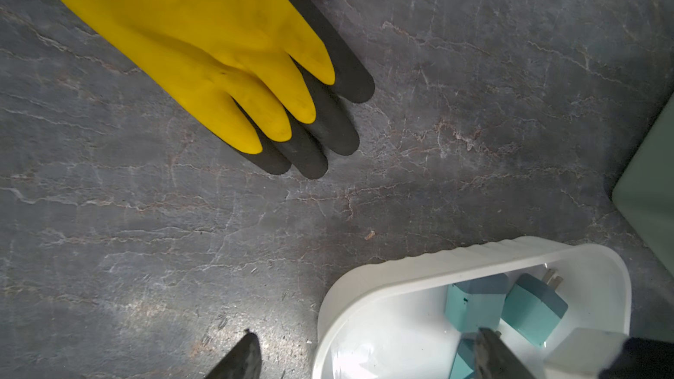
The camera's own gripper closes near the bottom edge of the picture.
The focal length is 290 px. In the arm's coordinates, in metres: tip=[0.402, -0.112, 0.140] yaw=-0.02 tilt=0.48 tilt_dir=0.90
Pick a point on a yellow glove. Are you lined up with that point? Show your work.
Yellow glove: at (191, 5)
Going straight down, the gripper lands at: (312, 252)
Gap right in the image ≈ -0.065 m
Gap up in the image ≈ 0.141 m
Image right, in the arm's axes = (cos(yaw), sin(yaw)) = (cos(-0.02), sin(-0.02)) = (1.000, -0.020)
Image up, in the arm's axes = (-sin(yaw), cos(yaw)) = (0.020, 1.000)
Move = gap right × image right + gap up × image up = -0.065 × (1.000, -0.020) + 0.141 × (0.020, 1.000) = (-0.062, 0.142) m
Goal = tip + move = (0.402, -0.112) + (-0.062, 0.142) = (0.340, 0.030) m
Length of the move = √((-0.062)² + 0.142²) = 0.155 m
Lined up (within 0.02 m)? 0.155 ≥ 0.02, so no
